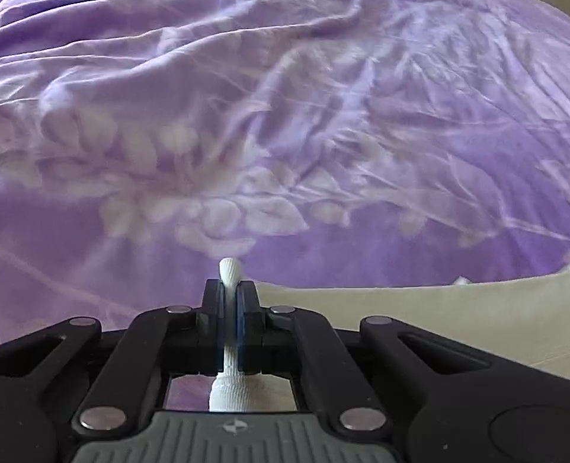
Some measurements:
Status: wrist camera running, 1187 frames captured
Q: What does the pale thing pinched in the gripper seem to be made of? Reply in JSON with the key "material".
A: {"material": "fabric"}
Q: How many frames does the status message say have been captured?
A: 1187 frames
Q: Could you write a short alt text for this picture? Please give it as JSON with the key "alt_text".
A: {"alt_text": "A black gripper holding a pinched bit of cream cloth over a purple patterned fabric"}
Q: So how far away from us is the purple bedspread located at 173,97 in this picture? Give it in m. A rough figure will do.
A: ~0.34 metres.
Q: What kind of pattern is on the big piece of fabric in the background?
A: Pale leaves
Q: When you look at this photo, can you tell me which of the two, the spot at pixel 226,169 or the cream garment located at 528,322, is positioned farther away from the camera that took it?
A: The spot at pixel 226,169.
